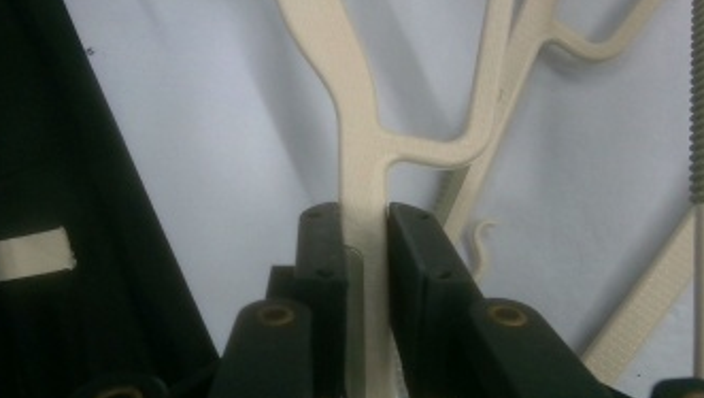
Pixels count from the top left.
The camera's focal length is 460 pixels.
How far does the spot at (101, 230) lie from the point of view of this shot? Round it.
9 inches
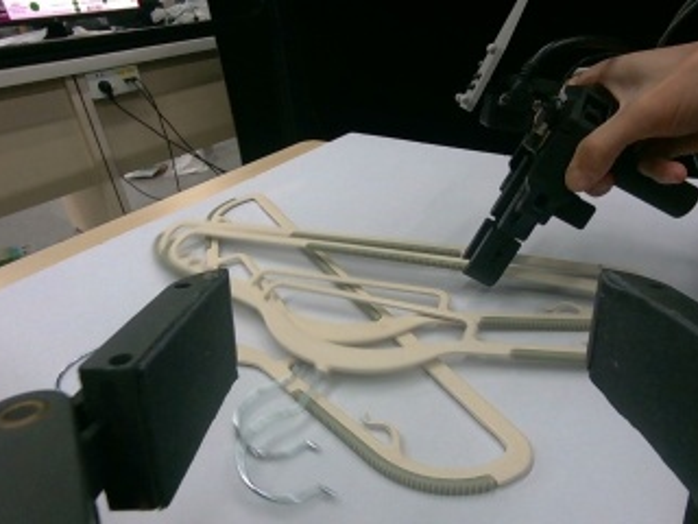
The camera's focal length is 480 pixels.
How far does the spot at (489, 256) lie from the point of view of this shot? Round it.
13 inches
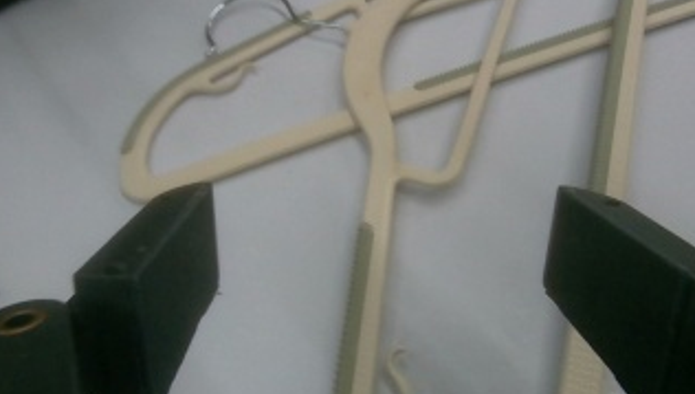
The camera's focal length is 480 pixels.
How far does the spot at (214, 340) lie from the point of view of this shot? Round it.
7 inches
